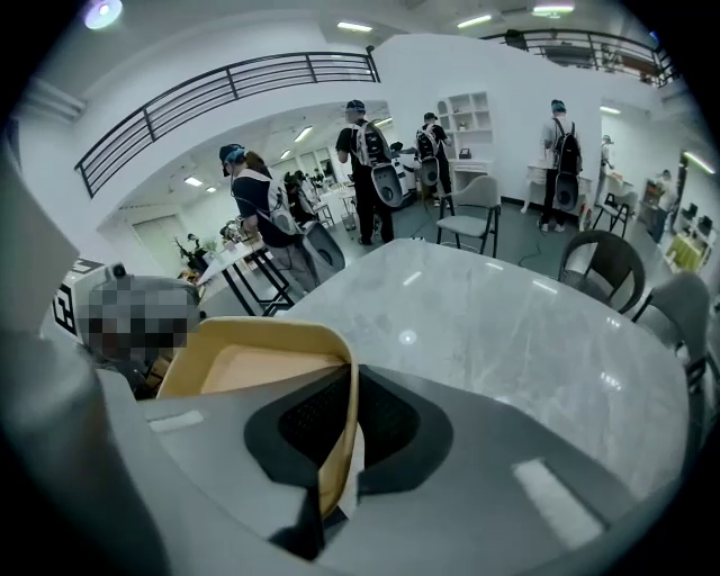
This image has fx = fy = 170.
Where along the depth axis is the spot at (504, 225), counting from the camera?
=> 176.4cm.
